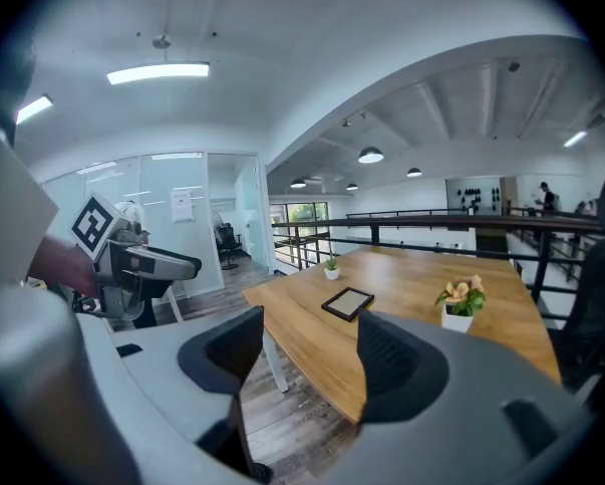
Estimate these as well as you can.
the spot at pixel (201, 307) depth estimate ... 185.0 cm
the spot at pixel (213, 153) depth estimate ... 206.9 cm
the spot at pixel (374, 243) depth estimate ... 124.4 cm
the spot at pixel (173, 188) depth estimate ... 184.8 cm
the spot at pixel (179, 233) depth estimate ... 197.8 cm
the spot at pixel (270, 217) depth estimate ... 285.3 cm
